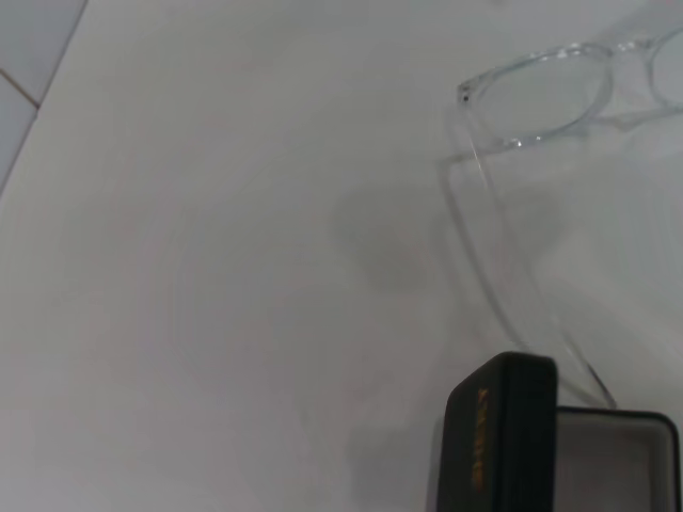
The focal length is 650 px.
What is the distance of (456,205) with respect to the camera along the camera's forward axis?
32.2 cm

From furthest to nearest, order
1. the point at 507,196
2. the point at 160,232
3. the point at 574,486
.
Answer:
the point at 160,232
the point at 507,196
the point at 574,486

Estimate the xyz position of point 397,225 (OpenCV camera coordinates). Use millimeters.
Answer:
(32, -17, 327)

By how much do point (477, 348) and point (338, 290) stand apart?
73mm

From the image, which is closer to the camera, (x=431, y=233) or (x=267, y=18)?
(x=431, y=233)

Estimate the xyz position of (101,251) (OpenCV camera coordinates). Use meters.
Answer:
(-0.135, -0.004, 0.380)

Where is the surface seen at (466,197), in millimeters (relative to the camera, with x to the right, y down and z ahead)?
(65, -30, 322)

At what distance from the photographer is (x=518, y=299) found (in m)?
0.294

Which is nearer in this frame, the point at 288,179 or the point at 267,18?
the point at 288,179

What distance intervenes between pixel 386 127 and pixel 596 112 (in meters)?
0.105

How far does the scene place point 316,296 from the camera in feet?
1.063

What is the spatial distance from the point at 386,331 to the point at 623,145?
14.1 cm

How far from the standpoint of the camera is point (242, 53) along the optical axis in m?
0.418

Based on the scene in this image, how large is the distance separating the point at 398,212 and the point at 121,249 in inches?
6.42

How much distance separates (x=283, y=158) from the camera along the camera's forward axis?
0.367 meters

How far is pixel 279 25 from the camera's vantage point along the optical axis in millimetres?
419

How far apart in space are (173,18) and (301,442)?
31.3 cm

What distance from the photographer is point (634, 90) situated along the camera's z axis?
320mm

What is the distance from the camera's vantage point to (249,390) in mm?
315

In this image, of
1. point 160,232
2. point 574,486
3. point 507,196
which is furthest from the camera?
point 160,232

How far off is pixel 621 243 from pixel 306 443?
0.166 m

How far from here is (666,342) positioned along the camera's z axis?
0.880 ft

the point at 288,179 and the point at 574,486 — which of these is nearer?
the point at 574,486
